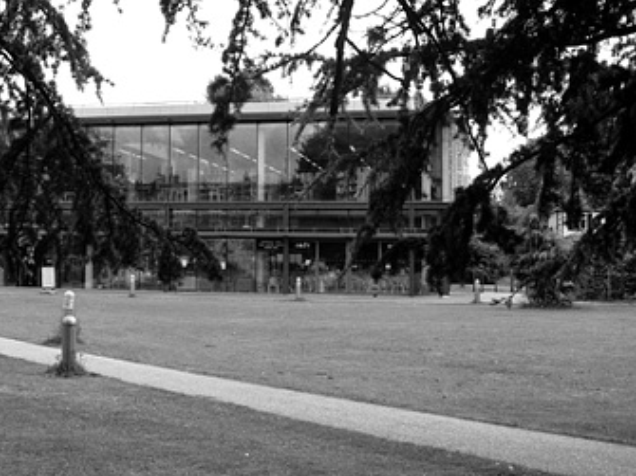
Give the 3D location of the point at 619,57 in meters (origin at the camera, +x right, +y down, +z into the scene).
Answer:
(1.97, -1.19, 6.72)

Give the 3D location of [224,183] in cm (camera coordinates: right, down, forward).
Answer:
(-441, -261, 4657)

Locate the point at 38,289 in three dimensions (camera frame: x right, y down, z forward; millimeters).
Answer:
(-12002, 2236, 41645)

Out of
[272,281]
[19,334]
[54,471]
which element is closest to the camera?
[54,471]

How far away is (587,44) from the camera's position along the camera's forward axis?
19.3 feet

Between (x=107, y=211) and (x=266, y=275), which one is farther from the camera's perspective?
(x=266, y=275)

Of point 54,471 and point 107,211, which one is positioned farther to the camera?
point 54,471

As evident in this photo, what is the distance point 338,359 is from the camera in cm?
1701

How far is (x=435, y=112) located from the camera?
5823mm

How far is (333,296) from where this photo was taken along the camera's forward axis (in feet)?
138

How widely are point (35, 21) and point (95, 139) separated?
0.95 metres

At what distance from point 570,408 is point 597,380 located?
9.45 ft

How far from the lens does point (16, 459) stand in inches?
325

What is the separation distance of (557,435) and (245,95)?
6067 mm

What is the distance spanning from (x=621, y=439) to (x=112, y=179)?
6377mm

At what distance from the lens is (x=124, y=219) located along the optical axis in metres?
6.33

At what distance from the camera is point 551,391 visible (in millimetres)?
13709

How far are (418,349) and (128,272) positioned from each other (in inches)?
506

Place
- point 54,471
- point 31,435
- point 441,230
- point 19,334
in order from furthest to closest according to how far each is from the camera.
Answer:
point 19,334
point 31,435
point 54,471
point 441,230

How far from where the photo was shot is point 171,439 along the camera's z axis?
9.45m

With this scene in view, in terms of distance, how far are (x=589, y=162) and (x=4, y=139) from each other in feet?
12.4

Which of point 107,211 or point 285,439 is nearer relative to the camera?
point 107,211

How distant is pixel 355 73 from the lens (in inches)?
235
